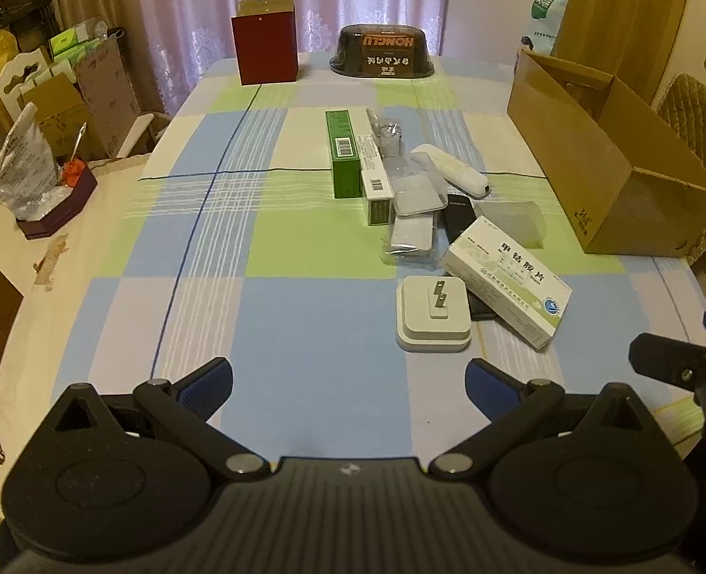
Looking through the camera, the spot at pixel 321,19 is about 123.8cm away.
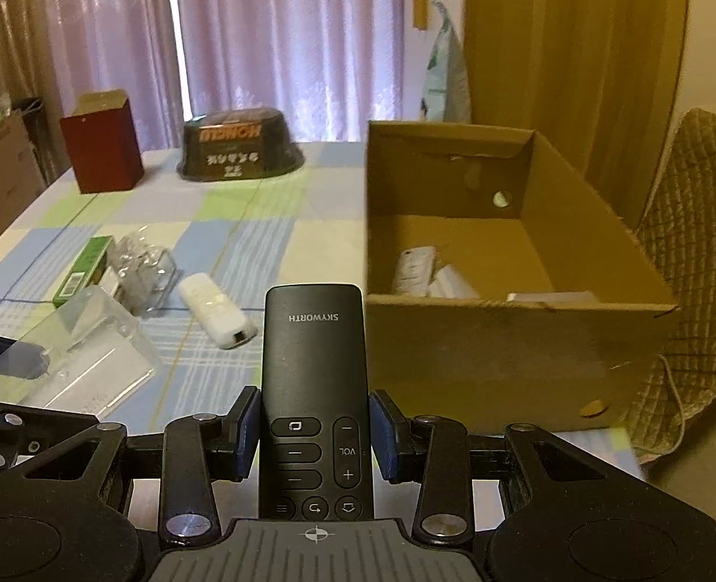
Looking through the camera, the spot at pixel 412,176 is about 52.7cm away.
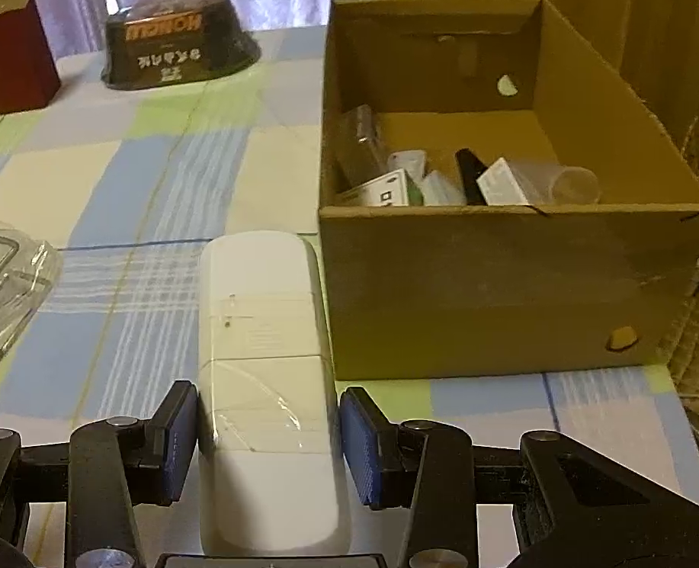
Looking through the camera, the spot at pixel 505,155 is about 51.5cm away.
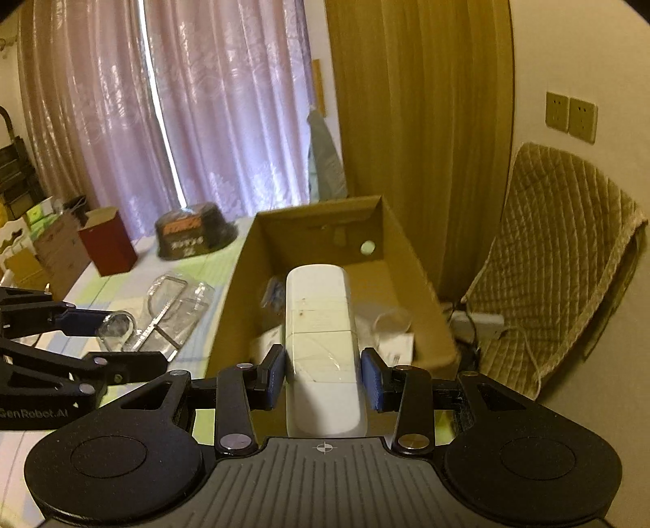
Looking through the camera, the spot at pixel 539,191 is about 56.1cm away.
